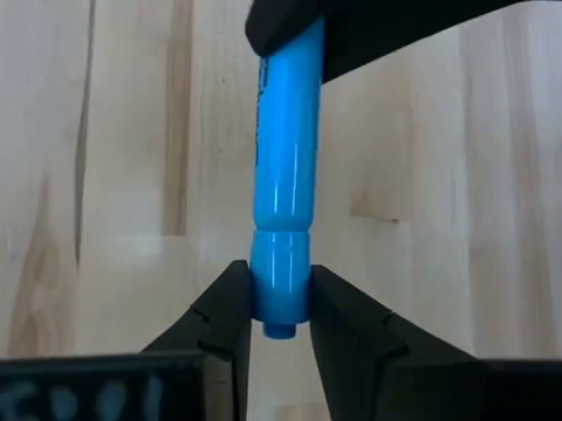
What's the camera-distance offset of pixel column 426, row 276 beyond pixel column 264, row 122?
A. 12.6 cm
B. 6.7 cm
A

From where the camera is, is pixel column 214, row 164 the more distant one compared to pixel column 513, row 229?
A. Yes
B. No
B

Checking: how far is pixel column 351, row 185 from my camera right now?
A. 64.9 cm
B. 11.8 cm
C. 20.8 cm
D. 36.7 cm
C

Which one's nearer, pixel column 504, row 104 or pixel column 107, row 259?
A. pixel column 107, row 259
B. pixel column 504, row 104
A

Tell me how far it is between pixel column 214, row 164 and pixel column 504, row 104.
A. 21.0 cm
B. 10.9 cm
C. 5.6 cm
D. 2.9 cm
A

